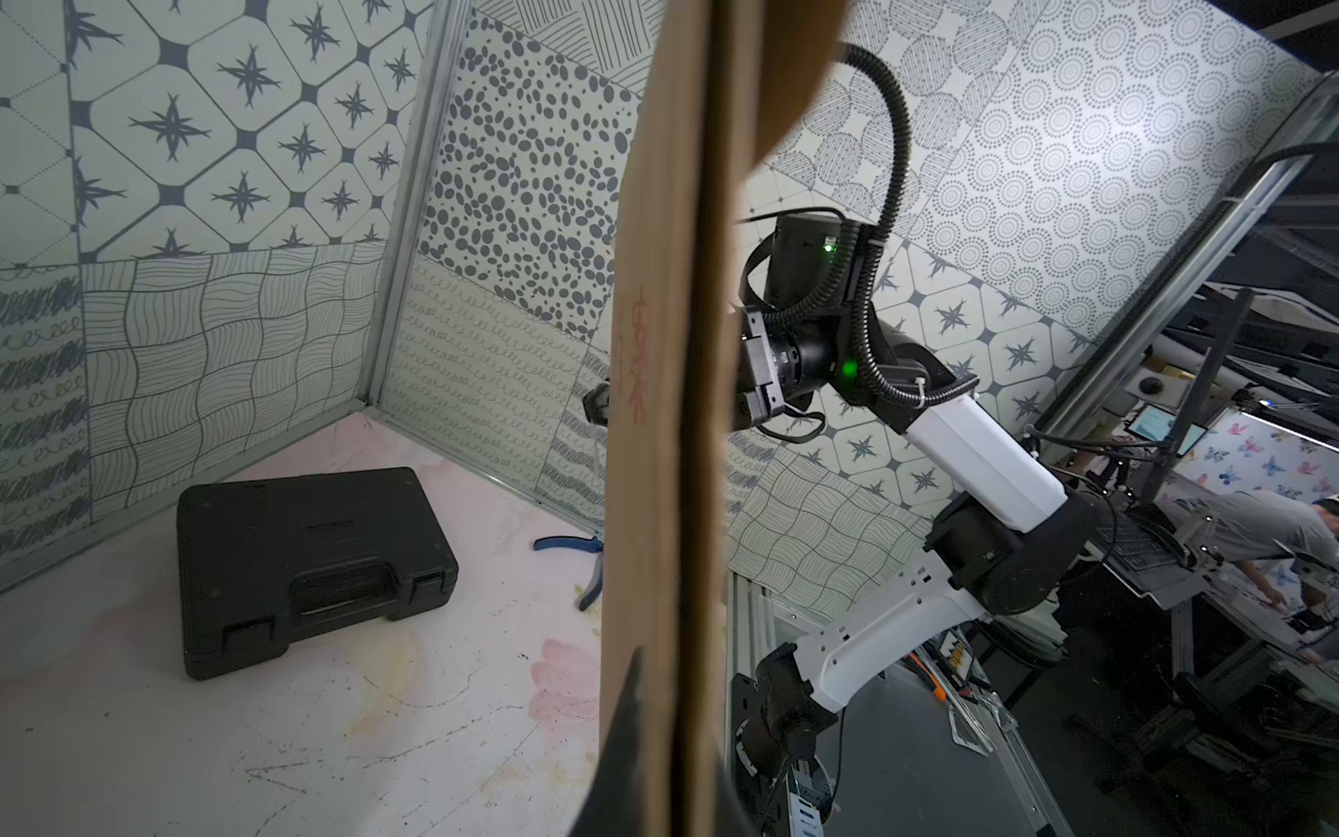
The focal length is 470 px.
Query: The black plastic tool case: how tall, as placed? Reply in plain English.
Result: It stands 69 mm high.
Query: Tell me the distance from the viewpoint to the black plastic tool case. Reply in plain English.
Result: It's 459 mm away.
